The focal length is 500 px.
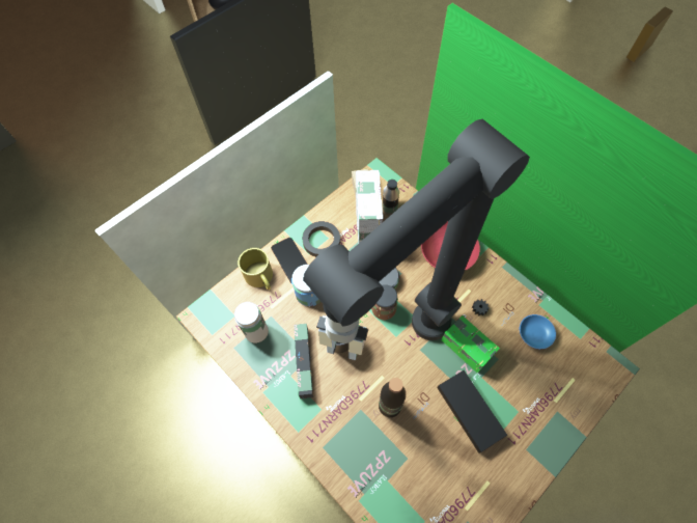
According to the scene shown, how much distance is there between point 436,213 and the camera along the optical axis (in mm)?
710

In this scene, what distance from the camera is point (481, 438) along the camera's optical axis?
1223 mm

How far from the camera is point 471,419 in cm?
124.4

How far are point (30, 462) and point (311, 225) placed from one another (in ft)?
4.566

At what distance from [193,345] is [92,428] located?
0.462 m

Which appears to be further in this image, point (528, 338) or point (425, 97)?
point (425, 97)

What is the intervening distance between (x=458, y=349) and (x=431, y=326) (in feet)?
0.299

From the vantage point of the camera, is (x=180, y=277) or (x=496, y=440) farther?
(x=180, y=277)

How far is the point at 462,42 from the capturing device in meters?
1.425

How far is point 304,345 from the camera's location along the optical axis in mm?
1328

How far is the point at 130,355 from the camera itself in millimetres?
2043

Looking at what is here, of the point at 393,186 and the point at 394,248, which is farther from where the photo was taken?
the point at 393,186

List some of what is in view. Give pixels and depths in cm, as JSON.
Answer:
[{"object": "mug", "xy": [254, 265], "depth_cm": 148.0}, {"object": "bottle", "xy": [392, 397], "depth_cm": 113.2}, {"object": "jar", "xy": [386, 304], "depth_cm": 131.8}]

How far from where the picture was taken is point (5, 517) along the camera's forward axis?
1.785 m

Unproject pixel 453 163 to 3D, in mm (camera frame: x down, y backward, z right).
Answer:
(-143, -732, 154)

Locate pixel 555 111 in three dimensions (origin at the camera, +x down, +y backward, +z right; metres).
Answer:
(-0.402, -1.335, 0.555)

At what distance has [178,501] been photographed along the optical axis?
70.72 inches

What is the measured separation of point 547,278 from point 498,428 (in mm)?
798
